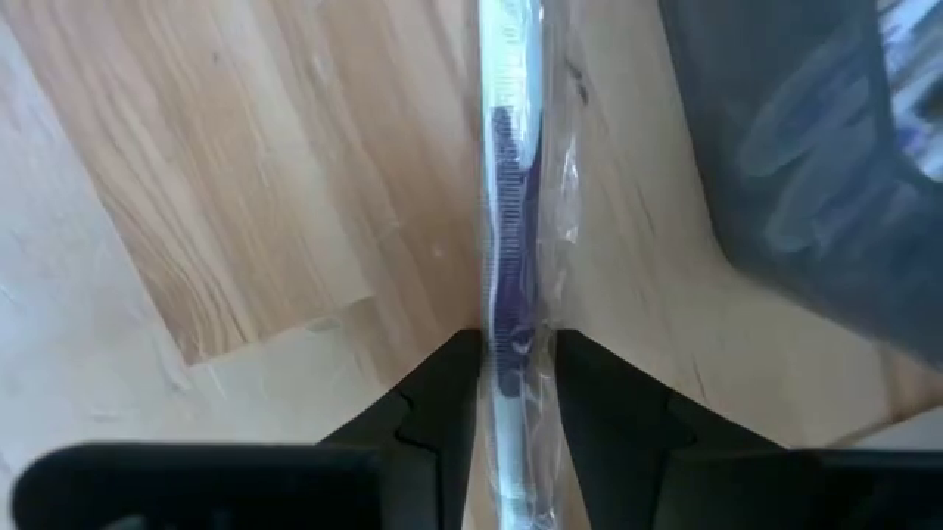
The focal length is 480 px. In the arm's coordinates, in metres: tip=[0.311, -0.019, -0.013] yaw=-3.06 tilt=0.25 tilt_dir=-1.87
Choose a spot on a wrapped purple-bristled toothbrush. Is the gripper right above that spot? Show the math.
Wrapped purple-bristled toothbrush: pixel (507, 252)
Where the gripper would land: (518, 347)
Offset right in the picture ≈ -0.003 m
Offset up in the picture ≈ 0.021 m
Picture right, in the arm's axes = (cos(yaw), sin(yaw)) = (cos(-3.06), sin(-3.06)) = (-0.997, -0.082)
Picture up, in the arm's axes = (-sin(yaw), cos(yaw)) = (0.082, -0.997)
Move = offset right × picture right + offset up × picture up = -0.003 × (-0.997, -0.082) + 0.021 × (0.082, -0.997) = (0.005, -0.021) m
New position = tip + move = (0.311, -0.019) + (0.005, -0.021) = (0.316, -0.040) m
Length of the move = √(0.005² + (-0.021)²) = 0.022 m
Lined up (within 0.02 m)? 0.022 ≥ 0.02, so no
